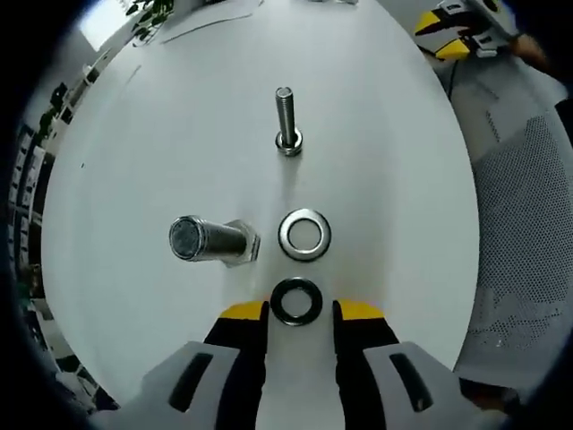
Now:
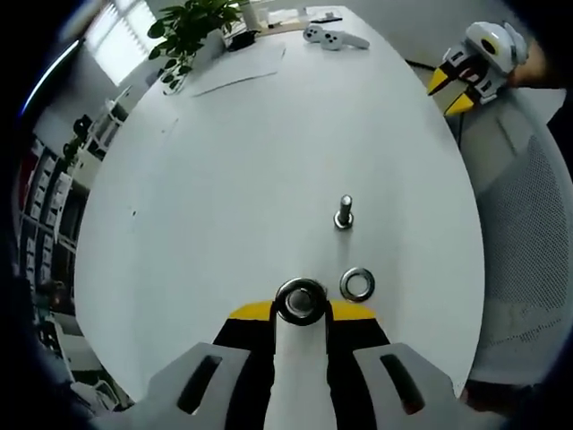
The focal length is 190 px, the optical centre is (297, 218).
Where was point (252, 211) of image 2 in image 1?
[184, 142]
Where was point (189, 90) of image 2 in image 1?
[158, 39]
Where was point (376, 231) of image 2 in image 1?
[342, 167]
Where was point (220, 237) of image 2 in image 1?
[148, 176]
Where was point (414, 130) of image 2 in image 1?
[399, 72]
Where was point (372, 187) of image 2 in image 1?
[339, 115]
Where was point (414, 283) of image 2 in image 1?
[394, 245]
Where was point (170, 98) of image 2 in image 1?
[139, 49]
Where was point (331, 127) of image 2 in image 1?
[297, 56]
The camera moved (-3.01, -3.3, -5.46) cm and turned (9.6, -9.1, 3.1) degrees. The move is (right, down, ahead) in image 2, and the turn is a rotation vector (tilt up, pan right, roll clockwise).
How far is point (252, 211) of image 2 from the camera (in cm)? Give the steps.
In image 1: (184, 142)
Lens distortion: too large to triangulate
Estimated depth ≈ 22.9 cm
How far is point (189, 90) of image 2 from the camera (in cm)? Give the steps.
In image 1: (158, 39)
Lens distortion: too large to triangulate
Estimated depth ≈ 41.4 cm
